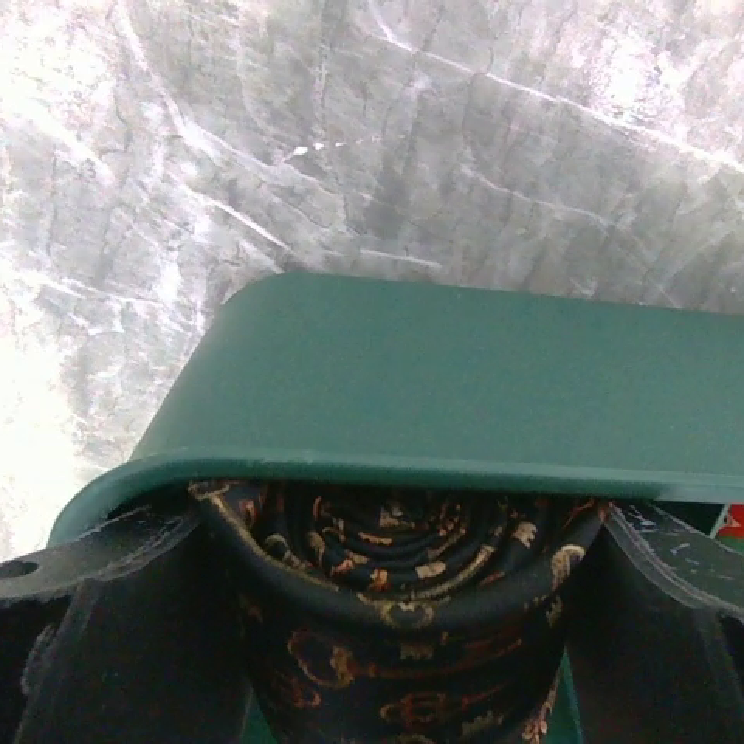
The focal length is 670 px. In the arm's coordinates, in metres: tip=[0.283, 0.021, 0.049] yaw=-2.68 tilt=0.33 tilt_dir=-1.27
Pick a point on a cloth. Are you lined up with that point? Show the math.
Cloth: pixel (402, 580)
Going straight down, the gripper lands at: (420, 454)
Offset right in the picture ≈ -0.003 m
Offset up in the picture ≈ 0.016 m (as if seen from straight overhead; perspective puts the point's pixel below the landing spot)
Picture right, in the arm's axes = (cos(yaw), sin(yaw)) = (cos(-2.68), sin(-2.68)) = (-0.895, -0.445)
Picture up, in the arm's axes = (-sin(yaw), cos(yaw)) = (0.445, -0.895)
Move = offset right × picture right + offset up × picture up = -0.003 × (-0.895, -0.445) + 0.016 × (0.445, -0.895) = (0.010, -0.013) m
Target = tip + move = (0.283, 0.021) + (0.010, -0.013) = (0.293, 0.008) m
Length of the move = √(0.010² + (-0.013)²) = 0.016 m
Lined up (within 0.02 m)? 0.016 < 0.02, so yes
